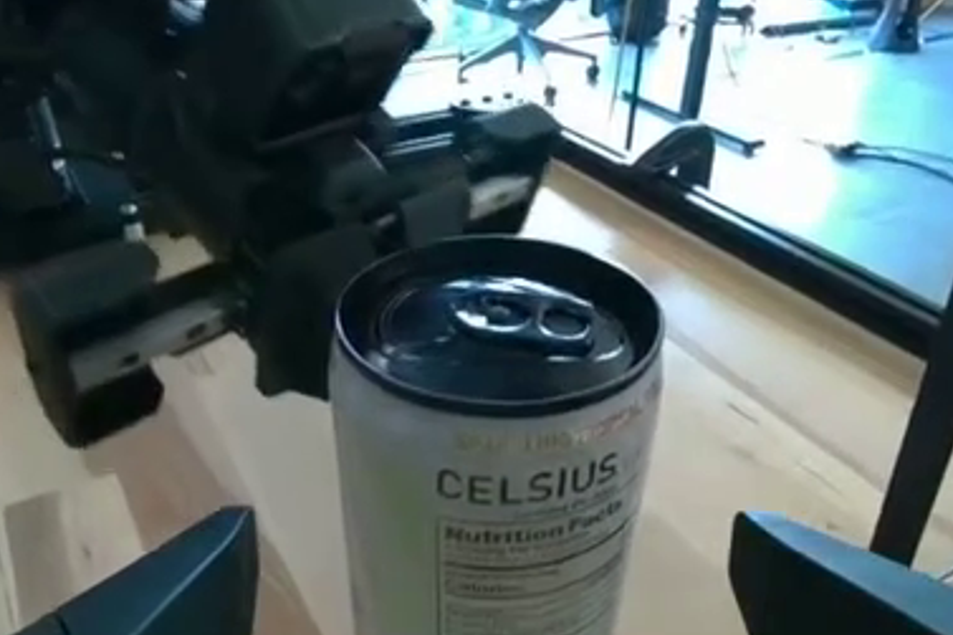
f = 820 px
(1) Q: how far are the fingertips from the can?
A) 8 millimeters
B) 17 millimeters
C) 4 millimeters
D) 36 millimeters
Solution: D
